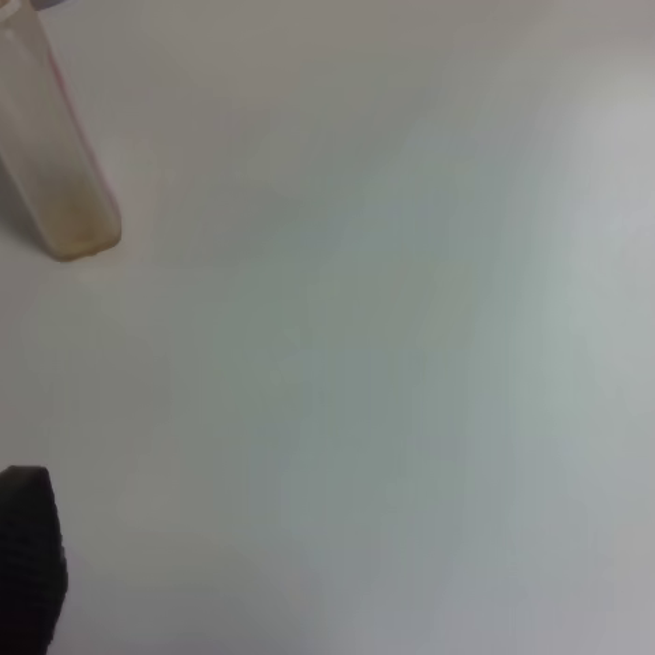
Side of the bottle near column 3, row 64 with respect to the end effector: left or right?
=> left
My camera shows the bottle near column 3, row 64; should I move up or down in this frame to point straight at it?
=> up
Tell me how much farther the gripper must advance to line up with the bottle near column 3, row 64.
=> around 11.1 inches
